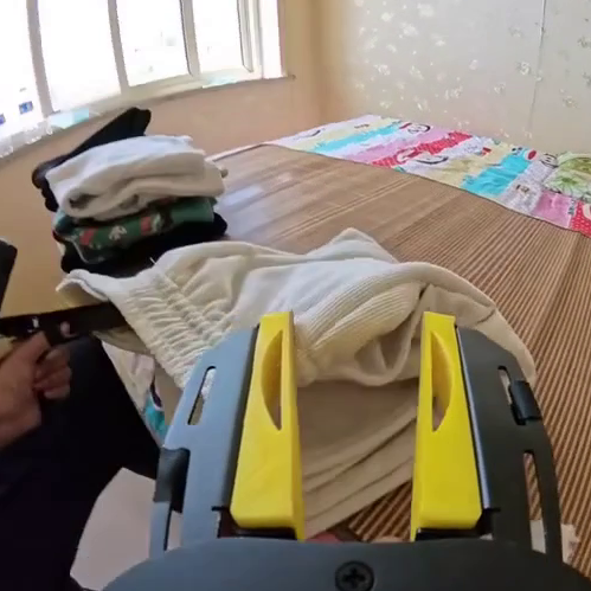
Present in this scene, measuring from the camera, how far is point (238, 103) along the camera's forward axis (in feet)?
6.20

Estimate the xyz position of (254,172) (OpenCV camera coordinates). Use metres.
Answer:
(-0.166, -0.464, 1.223)

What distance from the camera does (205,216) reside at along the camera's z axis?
2.486 ft

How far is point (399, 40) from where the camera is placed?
1565mm

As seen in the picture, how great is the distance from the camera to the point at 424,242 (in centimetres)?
69.2

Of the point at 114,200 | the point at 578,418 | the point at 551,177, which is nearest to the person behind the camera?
the point at 578,418

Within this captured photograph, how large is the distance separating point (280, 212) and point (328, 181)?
0.26 metres

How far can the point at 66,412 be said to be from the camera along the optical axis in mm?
448

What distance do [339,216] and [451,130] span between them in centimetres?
125.6

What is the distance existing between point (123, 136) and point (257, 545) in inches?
41.24

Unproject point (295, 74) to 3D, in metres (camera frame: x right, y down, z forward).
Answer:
(-0.055, -1.491, 1.992)

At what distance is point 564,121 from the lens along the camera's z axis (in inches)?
43.89

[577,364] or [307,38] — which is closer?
[577,364]

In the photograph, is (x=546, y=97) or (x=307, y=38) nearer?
(x=546, y=97)

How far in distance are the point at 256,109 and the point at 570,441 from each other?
224.2 cm

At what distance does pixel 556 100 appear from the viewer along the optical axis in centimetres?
110.0

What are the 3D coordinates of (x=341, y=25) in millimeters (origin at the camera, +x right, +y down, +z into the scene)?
(218, -1778, 1774)

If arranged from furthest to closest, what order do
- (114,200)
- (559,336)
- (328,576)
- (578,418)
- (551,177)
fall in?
1. (551,177)
2. (114,200)
3. (559,336)
4. (578,418)
5. (328,576)

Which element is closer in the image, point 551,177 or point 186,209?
point 186,209

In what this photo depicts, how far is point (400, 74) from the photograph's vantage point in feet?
5.48

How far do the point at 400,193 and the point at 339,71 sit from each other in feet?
5.30

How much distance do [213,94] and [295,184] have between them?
1.22 m

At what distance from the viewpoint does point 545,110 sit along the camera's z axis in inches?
45.84
